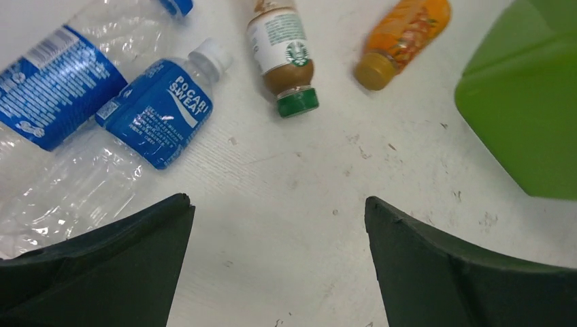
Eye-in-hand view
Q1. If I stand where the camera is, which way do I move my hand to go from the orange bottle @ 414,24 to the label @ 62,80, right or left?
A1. left

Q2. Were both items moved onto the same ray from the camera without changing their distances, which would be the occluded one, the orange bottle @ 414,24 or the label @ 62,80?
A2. the orange bottle

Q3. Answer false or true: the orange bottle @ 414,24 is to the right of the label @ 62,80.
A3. true

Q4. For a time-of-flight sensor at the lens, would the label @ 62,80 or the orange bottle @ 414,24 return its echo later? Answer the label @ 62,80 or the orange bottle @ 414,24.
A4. the orange bottle

